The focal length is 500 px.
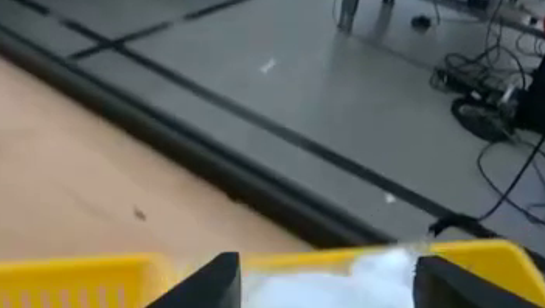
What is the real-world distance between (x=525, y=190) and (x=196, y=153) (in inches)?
68.38

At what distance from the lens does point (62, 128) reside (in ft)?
1.154

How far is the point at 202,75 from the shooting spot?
85.51 inches

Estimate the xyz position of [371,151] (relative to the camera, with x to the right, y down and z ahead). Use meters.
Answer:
(0.369, -0.007, 1.865)

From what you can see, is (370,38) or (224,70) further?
(370,38)

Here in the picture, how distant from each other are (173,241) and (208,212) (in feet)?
0.104

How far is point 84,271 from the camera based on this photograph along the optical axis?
7.48 inches

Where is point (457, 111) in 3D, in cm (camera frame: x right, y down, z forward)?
(78.8, -18.0, 214.5)

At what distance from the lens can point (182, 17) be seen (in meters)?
2.635

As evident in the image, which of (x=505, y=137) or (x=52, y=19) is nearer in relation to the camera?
(x=505, y=137)

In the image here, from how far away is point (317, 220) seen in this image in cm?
28.3

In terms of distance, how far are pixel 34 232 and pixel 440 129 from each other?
1.949 meters

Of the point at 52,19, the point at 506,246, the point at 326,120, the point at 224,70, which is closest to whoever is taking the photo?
the point at 506,246

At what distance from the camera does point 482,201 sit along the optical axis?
1.695 m

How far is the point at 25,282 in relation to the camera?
187mm

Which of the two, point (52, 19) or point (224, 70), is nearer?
point (224, 70)

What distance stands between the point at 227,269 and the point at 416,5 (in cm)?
335.5

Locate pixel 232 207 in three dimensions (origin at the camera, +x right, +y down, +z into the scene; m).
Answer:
(-0.025, 0.033, 0.306)

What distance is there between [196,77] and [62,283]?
2014 millimetres

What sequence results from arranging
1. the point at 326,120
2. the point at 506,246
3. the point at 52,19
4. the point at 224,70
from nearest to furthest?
the point at 506,246, the point at 326,120, the point at 224,70, the point at 52,19

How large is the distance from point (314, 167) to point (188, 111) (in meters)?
0.546

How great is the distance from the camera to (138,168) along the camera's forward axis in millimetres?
326

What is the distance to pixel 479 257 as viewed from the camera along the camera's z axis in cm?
22.2
